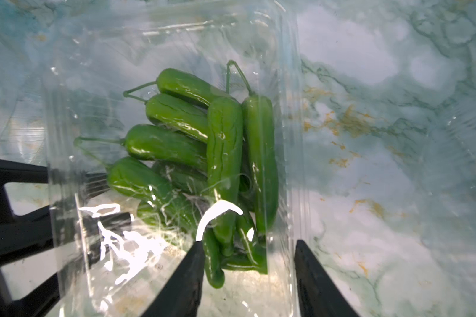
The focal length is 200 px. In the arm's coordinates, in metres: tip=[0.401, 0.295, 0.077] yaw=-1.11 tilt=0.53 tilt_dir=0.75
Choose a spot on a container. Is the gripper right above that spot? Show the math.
Container: pixel (113, 52)
Spot straight below the gripper: (251, 228)
Gap right in the image ≈ -0.135 m
Gap up in the image ≈ 0.130 m
Image right, in the arm's axes = (cos(yaw), sin(yaw)) = (cos(-1.11), sin(-1.11)) = (0.445, -0.896)
Image up, in the arm's axes = (-sin(yaw), cos(yaw)) = (0.896, 0.445)
Move = gap right × image right + gap up × image up = -0.135 × (0.445, -0.896) + 0.130 × (0.896, 0.445) = (0.056, 0.179) m
Goal = tip + move = (0.401, 0.295) + (0.056, 0.179) = (0.457, 0.474) m
Distance to move = √(0.056² + 0.179²) = 0.188 m
Lined up (within 0.02 m)? 0.188 ≥ 0.02, so no
